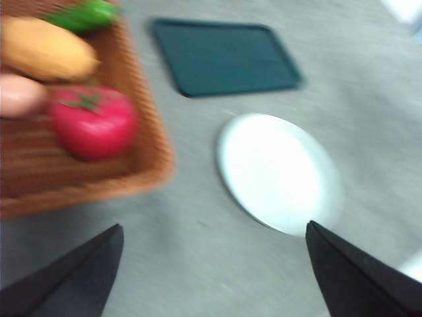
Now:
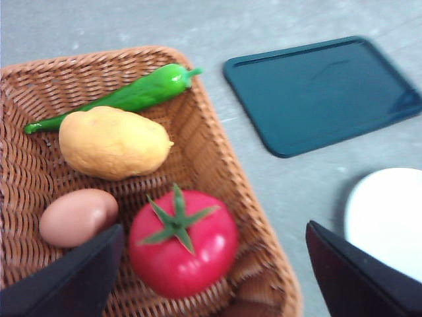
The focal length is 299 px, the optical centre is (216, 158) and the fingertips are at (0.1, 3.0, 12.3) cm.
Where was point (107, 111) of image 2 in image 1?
[44, 23]
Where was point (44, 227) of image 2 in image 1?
out of view
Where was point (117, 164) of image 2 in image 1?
[48, 63]
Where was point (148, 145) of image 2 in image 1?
[75, 55]
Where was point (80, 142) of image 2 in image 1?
[20, 40]
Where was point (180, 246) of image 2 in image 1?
[92, 113]
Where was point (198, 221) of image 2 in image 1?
[107, 102]
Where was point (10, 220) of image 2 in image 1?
out of view
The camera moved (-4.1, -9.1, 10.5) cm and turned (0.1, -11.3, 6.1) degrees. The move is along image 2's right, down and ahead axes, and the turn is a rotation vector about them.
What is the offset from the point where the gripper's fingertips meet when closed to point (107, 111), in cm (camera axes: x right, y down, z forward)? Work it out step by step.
Same point in image 1: (44, 23)
Lens distortion: small
With the camera's turn undone = (44, 23) rotated by (-0.1, 11.3, -6.1) degrees = (104, 50)
Disparity in y = 50 − 111 = -61 px
Pixels from centre = 50 − 158 = -108 px
Depth = (focal length × move down − pixels from centre × move ahead) / disparity = (299 × (-9.1) − (-108) × 10.5) / (-61) = (-2720.9 − (-1134)) / (-61) = -1586.9 / (-61) = 26.0 cm
Right of the camera = (x − centre x) × depth / focal length = (107 − 216) × 26.0 / 299 = -9.5 cm
Down from the camera = (y − centre y) × depth / focal length = (111 − 158) × 26.0 / 299 = -4.1 cm
From the fingertips = (right, down, depth) − fingertips = (-9.5, -4.1, 26.0) − (0.1, 3.0, 12.3) = (-9.6, -7.1, 13.7) cm
Between the fingers? no
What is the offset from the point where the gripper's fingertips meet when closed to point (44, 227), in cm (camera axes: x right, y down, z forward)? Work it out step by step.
Same point in image 1: out of view, so can't triangulate
Depth by eye ≈ 22.9 cm
Right of the camera ≈ -13.0 cm
Down from the camera ≈ 5.2 cm
From the fingertips = (right, down, depth) − fingertips = (-13.0, 5.2, 22.9) − (0.1, 3.0, 12.3) = (-13.1, 2.2, 10.6) cm
Between the fingers? no
